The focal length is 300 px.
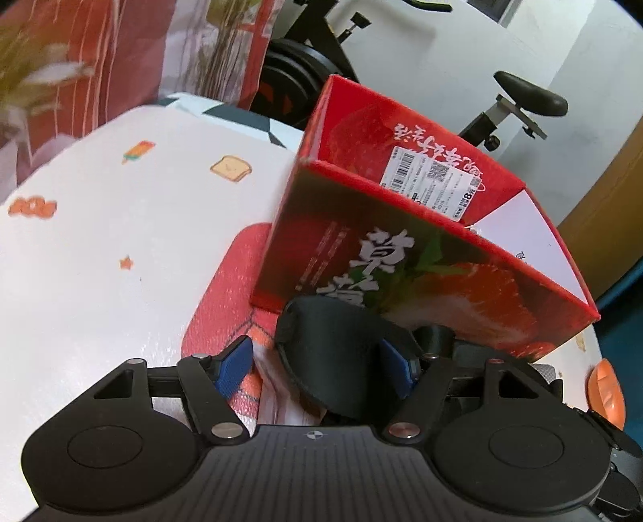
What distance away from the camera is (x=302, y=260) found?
0.176 meters

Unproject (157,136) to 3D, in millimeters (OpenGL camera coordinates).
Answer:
(-196, 166, -307)

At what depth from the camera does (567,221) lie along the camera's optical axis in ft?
1.832

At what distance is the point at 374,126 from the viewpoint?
311 millimetres

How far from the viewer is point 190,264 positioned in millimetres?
221

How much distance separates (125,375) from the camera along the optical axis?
3.10 inches

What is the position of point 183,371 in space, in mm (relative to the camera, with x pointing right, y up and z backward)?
(-42, -32, -86)

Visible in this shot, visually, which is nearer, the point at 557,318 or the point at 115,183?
the point at 557,318

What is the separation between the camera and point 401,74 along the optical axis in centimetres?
86.8

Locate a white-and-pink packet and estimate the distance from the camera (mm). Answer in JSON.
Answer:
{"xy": [277, 385], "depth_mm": 186}

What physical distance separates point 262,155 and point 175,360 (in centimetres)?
27.0

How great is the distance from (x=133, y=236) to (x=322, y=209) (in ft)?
0.550

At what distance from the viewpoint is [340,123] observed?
314 millimetres

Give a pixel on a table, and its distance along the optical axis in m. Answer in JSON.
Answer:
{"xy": [100, 240], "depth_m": 0.199}

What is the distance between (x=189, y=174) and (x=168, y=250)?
4.21 inches

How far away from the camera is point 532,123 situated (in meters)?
0.635

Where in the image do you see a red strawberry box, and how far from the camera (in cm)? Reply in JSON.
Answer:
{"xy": [402, 264], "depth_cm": 16.8}

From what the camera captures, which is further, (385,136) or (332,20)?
(332,20)

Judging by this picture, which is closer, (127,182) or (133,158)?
(127,182)

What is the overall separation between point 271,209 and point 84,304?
0.196 meters
